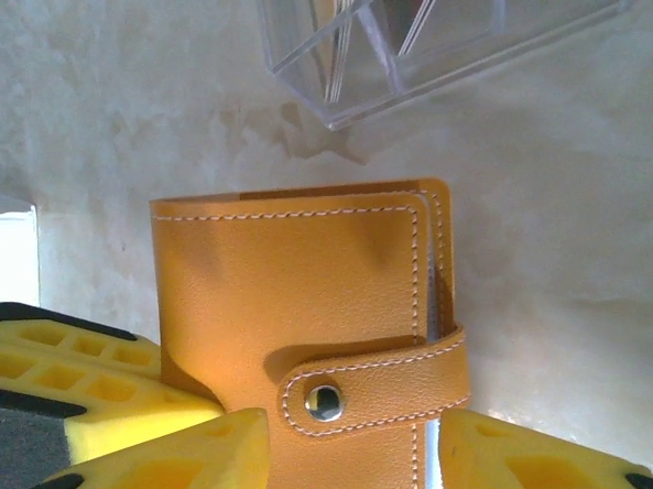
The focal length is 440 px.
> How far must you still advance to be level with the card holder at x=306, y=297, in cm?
Approx. 2.4 cm.
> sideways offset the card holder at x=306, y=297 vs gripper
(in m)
Left: 0.012 m.
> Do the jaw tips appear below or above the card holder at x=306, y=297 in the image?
Below.
